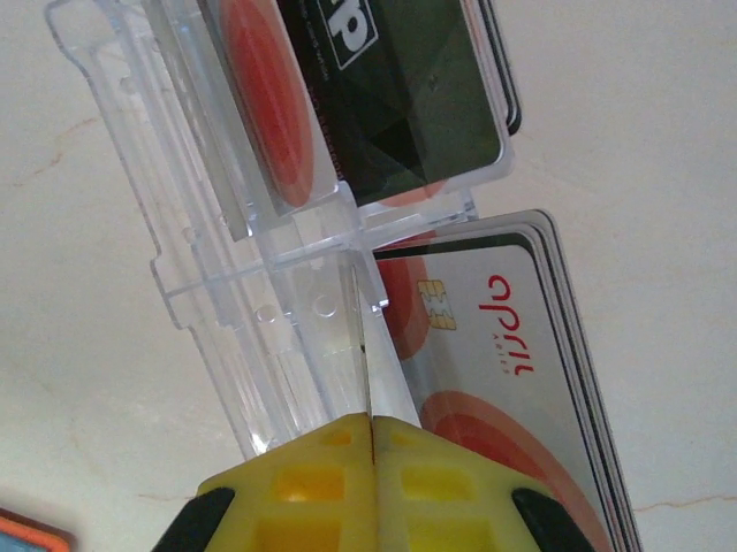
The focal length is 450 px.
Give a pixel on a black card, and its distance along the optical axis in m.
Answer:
(390,104), 0.085 m

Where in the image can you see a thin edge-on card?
(363, 346)

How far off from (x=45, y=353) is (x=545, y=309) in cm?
20.6

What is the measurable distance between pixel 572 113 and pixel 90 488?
10.30 inches

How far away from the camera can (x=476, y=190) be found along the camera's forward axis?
180 millimetres

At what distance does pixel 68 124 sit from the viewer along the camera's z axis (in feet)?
0.577

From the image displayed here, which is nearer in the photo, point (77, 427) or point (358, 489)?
point (358, 489)

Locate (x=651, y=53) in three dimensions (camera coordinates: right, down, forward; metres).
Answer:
(0.110, -0.086, 0.172)

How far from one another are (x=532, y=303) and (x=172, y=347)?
0.532 feet

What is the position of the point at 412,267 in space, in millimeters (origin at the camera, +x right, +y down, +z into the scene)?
(10, -2, 102)

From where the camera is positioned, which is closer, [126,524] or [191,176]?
[191,176]

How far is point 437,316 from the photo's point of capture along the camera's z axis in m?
0.101

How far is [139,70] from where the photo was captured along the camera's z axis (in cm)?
17.2

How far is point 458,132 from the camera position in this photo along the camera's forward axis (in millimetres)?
77

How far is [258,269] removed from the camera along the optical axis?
0.608 feet

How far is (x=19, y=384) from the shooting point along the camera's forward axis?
194 mm

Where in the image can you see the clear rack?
[220, 346]

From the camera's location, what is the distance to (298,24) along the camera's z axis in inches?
3.67

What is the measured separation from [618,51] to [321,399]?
182 mm

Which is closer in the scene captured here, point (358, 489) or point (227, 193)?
point (358, 489)
